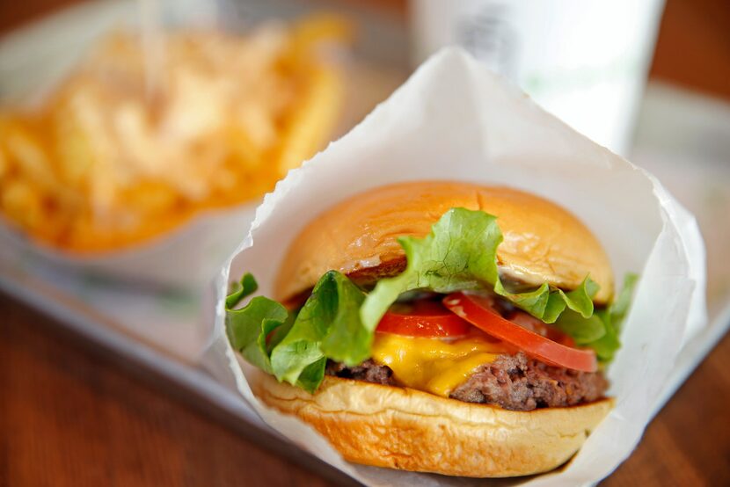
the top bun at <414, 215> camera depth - 13 inches
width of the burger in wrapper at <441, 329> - 4 inches
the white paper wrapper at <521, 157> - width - 5 inches
